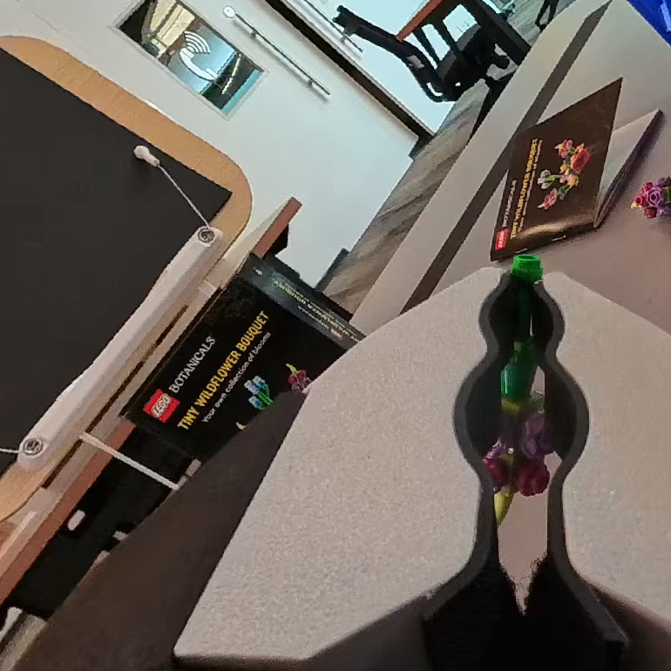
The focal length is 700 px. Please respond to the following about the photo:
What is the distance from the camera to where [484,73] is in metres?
3.431

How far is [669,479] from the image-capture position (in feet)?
0.242

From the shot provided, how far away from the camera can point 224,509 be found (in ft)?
0.279

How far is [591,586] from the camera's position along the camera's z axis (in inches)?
2.57

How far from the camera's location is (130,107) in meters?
0.637

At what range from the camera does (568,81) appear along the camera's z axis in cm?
63.4

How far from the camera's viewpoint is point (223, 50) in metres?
5.095

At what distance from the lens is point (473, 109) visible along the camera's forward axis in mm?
4701
